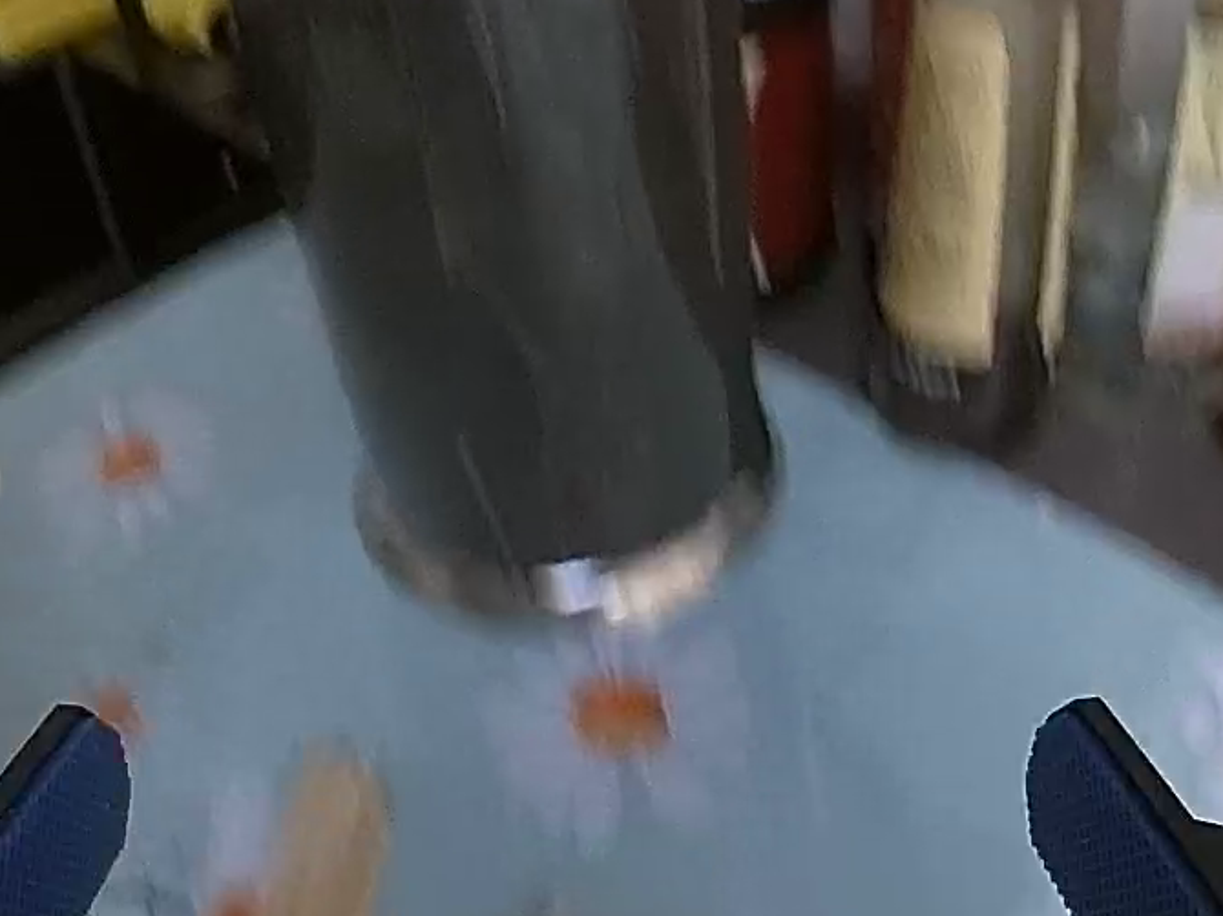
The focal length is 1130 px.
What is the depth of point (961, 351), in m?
0.277
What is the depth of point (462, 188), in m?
0.203
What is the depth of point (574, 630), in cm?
27.3
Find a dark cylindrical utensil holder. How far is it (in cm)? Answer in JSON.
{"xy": [532, 265], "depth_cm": 21.5}
